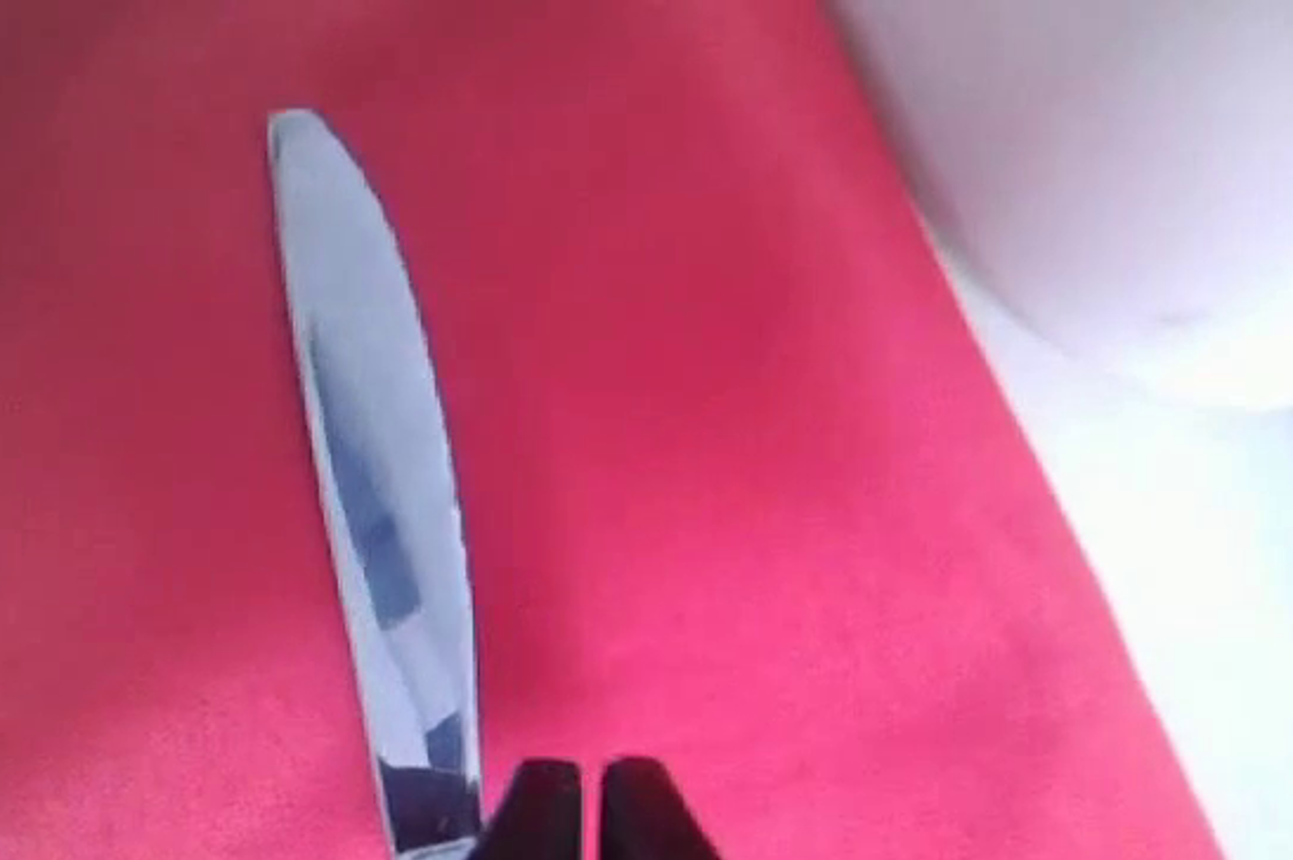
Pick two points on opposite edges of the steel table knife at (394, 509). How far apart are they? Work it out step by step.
Real size ≈ 1.6 cm
Edges: (324, 523), (457, 498)
Apparent size = √((457 - 324)² + (523 - 498)²) = 135 px
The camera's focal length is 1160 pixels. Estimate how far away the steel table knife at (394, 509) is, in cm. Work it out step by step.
Depth = focal length × real size / apparent size = 1160 × 1.6 / 135 = 13.7 cm
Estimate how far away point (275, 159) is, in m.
0.151
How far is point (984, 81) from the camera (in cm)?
13.6
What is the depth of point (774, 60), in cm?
15.7
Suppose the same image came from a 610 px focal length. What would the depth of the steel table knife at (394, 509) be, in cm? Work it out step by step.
Depth = focal length × real size / apparent size = 610 × 1.6 / 135 = 7.2 cm
